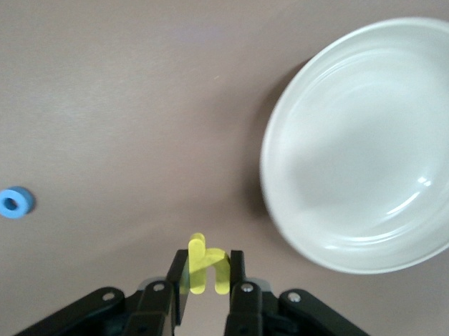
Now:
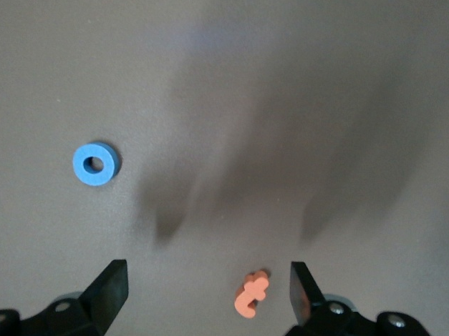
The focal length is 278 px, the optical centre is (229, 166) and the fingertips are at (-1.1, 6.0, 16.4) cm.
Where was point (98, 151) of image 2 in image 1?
[13, 195]
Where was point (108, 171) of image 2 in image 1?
[23, 208]
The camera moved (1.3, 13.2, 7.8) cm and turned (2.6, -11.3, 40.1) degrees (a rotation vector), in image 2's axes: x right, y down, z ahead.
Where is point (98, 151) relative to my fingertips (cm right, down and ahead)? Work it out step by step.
Same point in image 1: (13, 195)
Lens distortion: small
With the camera's turn undone = (13, 195) rotated by (-2.6, 11.3, -40.1) degrees = (148, 307)
Disparity in y = 307 − 151 = 156 px
Pixels from centre = 307 − 166 = 141 px
Depth = (focal length × move down − pixels from centre × move ahead) / disparity = (278 × 13.2 − 141 × 7.8) / 156 = (3669.6 − 1099.8) / 156 = 2569.8 / 156 = 16.5 cm
Right of the camera = (x − centre x) × depth / focal length = (98 − 229) × 16.5 / 278 = -7.8 cm
Down from the camera = (y − centre y) × depth / focal length = (151 − 166) × 16.5 / 278 = -0.9 cm
Offset = (right, down, depth) − fingertips = (-7.8, -0.9, 16.5) − (-1.1, 6.0, 16.4) = (-6.7, -6.9, 0.1) cm
Is that point where the fingertips would close? no
